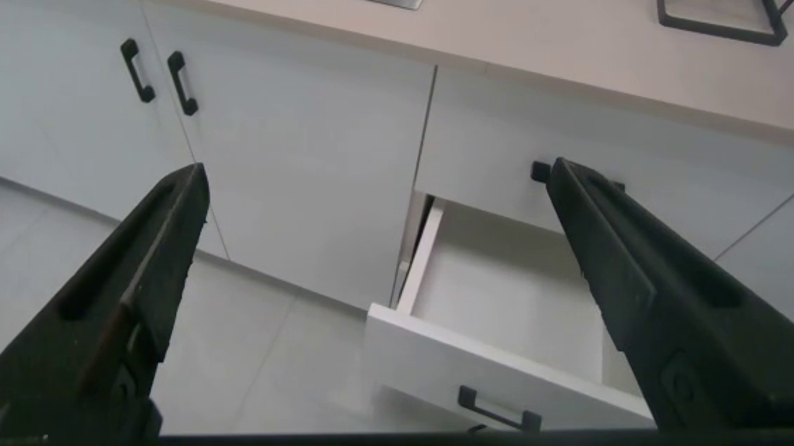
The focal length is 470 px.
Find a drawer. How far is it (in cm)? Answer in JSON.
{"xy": [710, 178], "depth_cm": 46.5}
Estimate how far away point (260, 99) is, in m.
0.62
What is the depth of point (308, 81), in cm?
56.4
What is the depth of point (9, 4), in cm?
66.7
